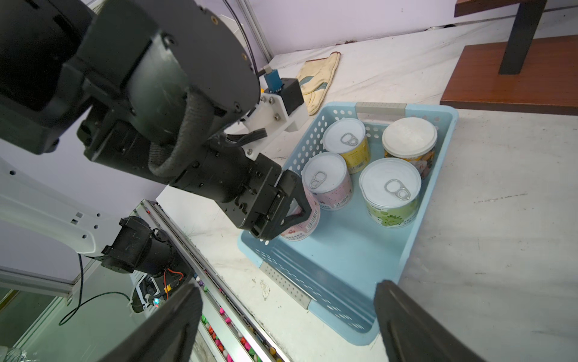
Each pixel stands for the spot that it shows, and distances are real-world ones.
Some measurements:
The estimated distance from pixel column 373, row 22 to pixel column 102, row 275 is 99.7 centimeters.
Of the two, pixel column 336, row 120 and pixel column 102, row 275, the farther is pixel column 102, row 275.
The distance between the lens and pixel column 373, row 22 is 56.6 centimeters.
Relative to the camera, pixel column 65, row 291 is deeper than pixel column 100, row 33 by 49.9 centimeters.
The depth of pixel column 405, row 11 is 50.6 centimeters.
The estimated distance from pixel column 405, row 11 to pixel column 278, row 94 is 53.0 centimeters.
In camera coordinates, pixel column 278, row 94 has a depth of 20.4 centimeters.
